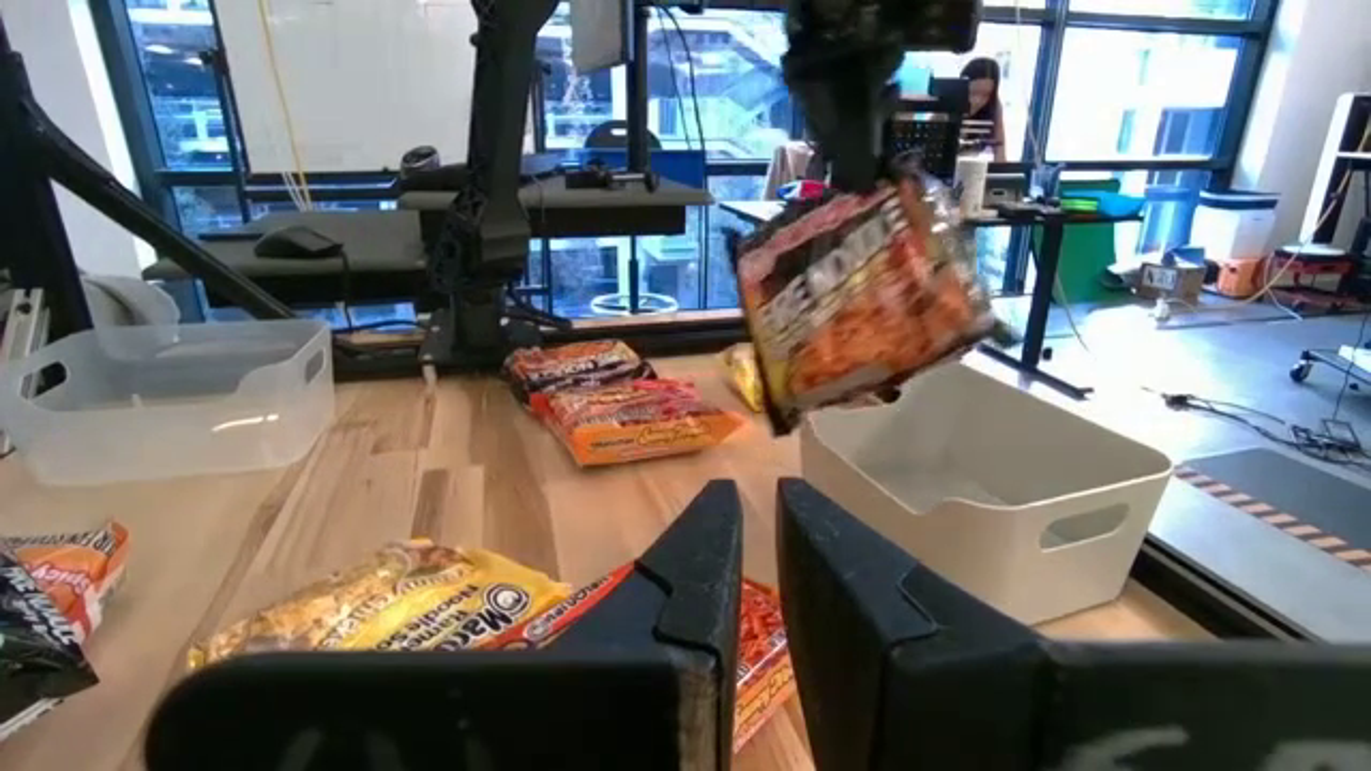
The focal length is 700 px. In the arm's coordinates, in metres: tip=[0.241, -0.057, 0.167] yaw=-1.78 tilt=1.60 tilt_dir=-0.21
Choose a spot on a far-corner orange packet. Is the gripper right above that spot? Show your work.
Far-corner orange packet: at (639, 418)
Going straight down, the gripper lands: below the image
Offset right in the image ≈ -0.054 m
Offset up in the image ≈ 0.397 m
Image right, in the arm's axes = (cos(yaw), sin(yaw)) = (cos(-1.78), sin(-1.78)) = (-0.208, -0.978)
Image up, in the arm's axes = (-sin(yaw), cos(yaw)) = (0.978, -0.208)
Move = offset right × image right + offset up × image up = -0.054 × (-0.208, -0.978) + 0.397 × (0.978, -0.208) = (0.399, -0.030) m
Goal = tip + move = (0.241, -0.057) + (0.399, -0.030) = (0.640, -0.087) m
Length of the move = √(0.399² + (-0.030)²) = 0.400 m
Lined up (within 0.02 m)? 0.400 ≥ 0.02, so no
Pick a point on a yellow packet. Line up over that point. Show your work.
Yellow packet: at (431, 598)
Going straight down, the gripper lands: below the image
Offset right in the image ≈ -0.137 m
Offset up in the image ≈ 0.187 m
Image right, in the arm's axes = (cos(yaw), sin(yaw)) = (cos(-1.78), sin(-1.78)) = (-0.208, -0.978)
Image up, in the arm's axes = (-sin(yaw), cos(yaw)) = (0.978, -0.208)
Move = offset right × image right + offset up × image up = -0.137 × (-0.208, -0.978) + 0.187 × (0.978, -0.208) = (0.211, 0.095) m
Goal = tip + move = (0.241, -0.057) + (0.211, 0.095) = (0.452, 0.038) m
Length of the move = √(0.211² + 0.095²) = 0.231 m
Lined up to begin with (within 0.02 m)? 0.231 ≥ 0.02, so no
